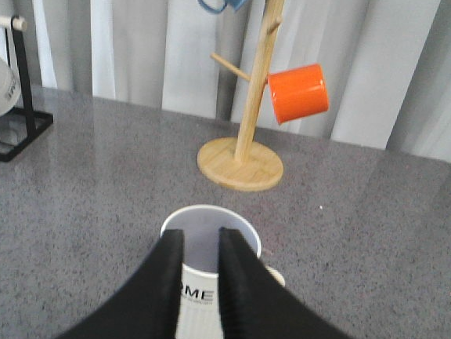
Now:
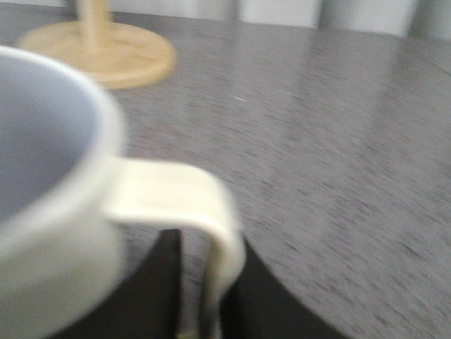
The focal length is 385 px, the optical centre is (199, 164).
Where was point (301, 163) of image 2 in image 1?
[348, 255]
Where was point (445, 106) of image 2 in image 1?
out of view
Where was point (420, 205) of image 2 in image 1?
[410, 291]
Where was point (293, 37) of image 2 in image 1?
[366, 158]
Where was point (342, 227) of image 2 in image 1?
[361, 294]
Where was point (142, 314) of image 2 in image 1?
on the gripper
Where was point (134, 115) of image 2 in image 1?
[259, 210]
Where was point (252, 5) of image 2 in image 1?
[340, 131]
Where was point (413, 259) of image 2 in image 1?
[393, 317]
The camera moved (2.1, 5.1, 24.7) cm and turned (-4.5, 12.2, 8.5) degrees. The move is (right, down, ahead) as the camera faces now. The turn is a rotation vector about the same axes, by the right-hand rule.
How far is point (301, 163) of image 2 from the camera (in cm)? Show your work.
Match in image 1: (348, 255)
Lens distortion: small
Without the rotation = (348, 255) rotated by (4.5, -12.2, -8.5) degrees = (267, 204)
Disparity in y = 204 - 163 = 41 px
Pixels from centre = 204 - 164 = 40 px
Depth = (focal length * move down - pixels from centre * move ahead) / disparity = (385 * 5.1 - 40 * 24.7) / 41 = (1963.5 - 988) / 41 = 975.5 / 41 = 23.8 cm
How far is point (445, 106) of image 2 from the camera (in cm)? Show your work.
Match in image 1: out of view, so can't triangulate
Depth by eye ~ 33.8 cm
